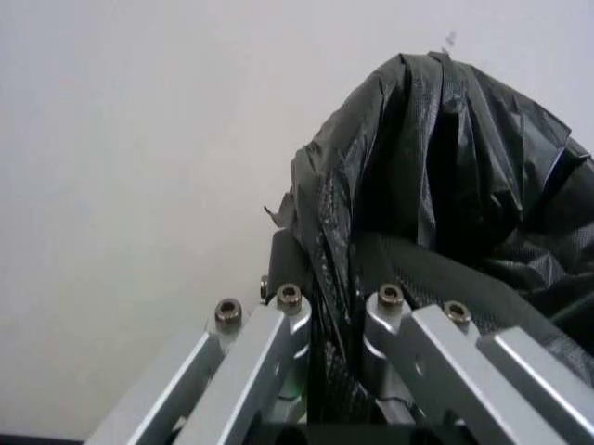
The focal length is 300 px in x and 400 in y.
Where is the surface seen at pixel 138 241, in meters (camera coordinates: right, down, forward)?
(-0.209, 0.017, 0.400)

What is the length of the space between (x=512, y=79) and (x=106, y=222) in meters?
0.636

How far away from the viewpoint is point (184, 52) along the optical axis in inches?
14.11

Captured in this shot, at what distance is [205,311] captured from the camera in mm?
453

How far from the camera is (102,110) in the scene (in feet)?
1.151

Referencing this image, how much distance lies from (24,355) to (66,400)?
0.244 feet

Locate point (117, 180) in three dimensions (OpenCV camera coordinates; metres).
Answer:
(-0.222, -0.042, 0.374)

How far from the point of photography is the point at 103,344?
423 millimetres

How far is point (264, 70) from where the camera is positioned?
1.277 feet

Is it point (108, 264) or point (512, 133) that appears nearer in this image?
point (512, 133)

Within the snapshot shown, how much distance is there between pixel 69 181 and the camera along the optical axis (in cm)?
36.0

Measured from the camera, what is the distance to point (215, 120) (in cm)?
38.8

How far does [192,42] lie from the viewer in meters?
0.358

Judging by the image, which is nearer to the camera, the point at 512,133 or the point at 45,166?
the point at 512,133

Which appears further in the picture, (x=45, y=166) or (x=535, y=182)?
(x=45, y=166)

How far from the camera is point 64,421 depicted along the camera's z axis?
437 millimetres

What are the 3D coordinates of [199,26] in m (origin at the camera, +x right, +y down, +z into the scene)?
(-0.114, -0.177, 0.356)

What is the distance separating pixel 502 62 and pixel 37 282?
0.713m

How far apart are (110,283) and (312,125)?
1.048 ft

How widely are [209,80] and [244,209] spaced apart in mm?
136

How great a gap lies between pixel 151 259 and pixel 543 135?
42.2 centimetres
